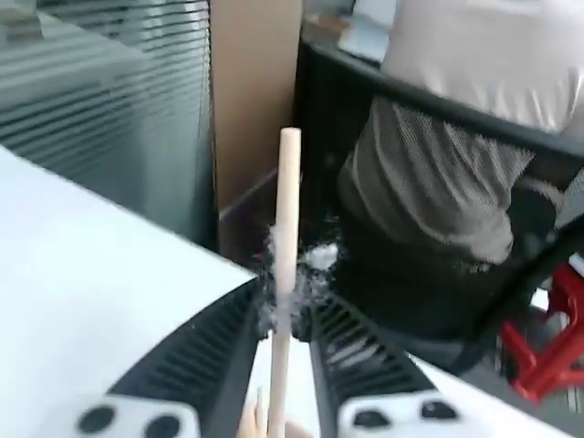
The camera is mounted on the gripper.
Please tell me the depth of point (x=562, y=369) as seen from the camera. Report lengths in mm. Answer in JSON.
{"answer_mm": 1293}
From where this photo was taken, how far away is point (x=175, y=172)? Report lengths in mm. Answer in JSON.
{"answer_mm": 1228}
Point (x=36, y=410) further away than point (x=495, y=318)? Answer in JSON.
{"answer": false}
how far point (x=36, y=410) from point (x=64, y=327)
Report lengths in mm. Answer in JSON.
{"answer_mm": 88}
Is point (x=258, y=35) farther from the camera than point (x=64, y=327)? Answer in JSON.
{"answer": true}
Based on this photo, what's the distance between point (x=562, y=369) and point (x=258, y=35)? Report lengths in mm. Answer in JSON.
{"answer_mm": 1384}
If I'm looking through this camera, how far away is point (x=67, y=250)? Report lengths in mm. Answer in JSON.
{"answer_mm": 497}
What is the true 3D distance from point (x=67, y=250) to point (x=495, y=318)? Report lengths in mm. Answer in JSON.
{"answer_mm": 696}
